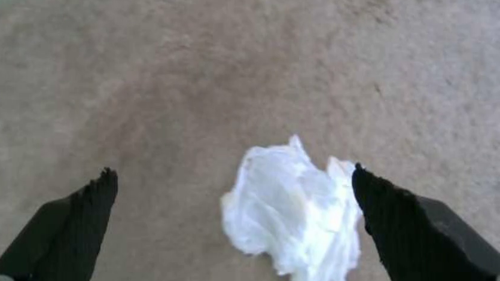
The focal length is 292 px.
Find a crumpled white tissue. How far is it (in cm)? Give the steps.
Position in the image: (293, 219)
Endpoints: (236, 248), (358, 224)
Size in the image = √((358 − 236)² + (248 − 224)²) = 124 px
Physical size ≈ 8.3 cm
Depth = focal length × physical size ÷ size in the image = 292 × 8.3 ÷ 124 = 19.5 cm
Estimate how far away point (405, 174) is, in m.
0.21
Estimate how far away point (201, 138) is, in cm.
23.3
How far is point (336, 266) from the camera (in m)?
0.19
